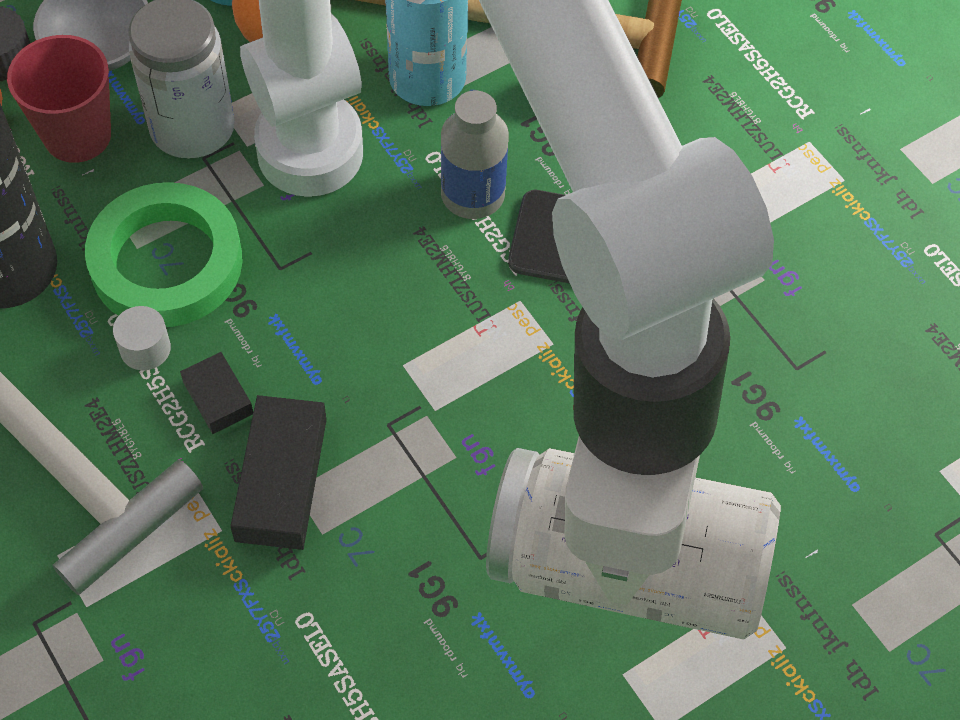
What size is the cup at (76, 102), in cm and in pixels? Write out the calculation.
True size ≈ 9.4 cm
Endpoints: (36, 40), (105, 147)
Apparent size = √((105 - 36)² + (147 - 40)²) = 127 px
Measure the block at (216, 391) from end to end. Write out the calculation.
True size ≈ 5.2 cm
Endpoints: (200, 362), (234, 423)
Apparent size = √((234 - 200)² + (423 - 362)²) = 70 px
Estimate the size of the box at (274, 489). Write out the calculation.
True size ≈ 10.5 cm
Endpoints: (265, 545), (291, 399)
Apparent size = √((291 - 265)² + (545 - 399)²) = 148 px
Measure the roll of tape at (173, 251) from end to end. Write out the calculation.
True size ≈ 11.2 cm
Endpoints: (89, 273), (238, 236)
Apparent size = √((238 - 89)² + (273 - 236)²) = 154 px
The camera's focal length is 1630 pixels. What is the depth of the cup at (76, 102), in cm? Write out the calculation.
Depth = focal length · true size / apparent size = 1630 · 9.4 / 127 = 120.6 cm
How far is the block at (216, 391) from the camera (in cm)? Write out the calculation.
Depth = focal length · true size / apparent size = 1630 · 5.2 / 70 = 121.1 cm
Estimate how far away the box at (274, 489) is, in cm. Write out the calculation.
Depth = focal length · true size / apparent size = 1630 · 10.5 / 148 = 115.6 cm
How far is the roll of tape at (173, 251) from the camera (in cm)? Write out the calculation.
Depth = focal length · true size / apparent size = 1630 · 11.2 / 154 = 118.5 cm
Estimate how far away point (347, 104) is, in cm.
126.5
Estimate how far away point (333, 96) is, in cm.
118.1
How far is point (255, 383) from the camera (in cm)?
118.2
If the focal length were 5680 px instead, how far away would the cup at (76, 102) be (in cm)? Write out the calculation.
Depth = focal length · true size / apparent size = 5680 · 9.4 / 127 = 420.4 cm
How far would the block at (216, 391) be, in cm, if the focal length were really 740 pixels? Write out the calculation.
Depth = focal length · true size / apparent size = 740 · 5.2 / 70 = 55.0 cm
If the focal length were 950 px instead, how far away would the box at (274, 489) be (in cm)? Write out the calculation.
Depth = focal length · true size / apparent size = 950 · 10.5 / 148 = 67.4 cm
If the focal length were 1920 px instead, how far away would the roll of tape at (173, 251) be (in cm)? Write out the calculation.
Depth = focal length · true size / apparent size = 1920 · 11.2 / 154 = 139.6 cm
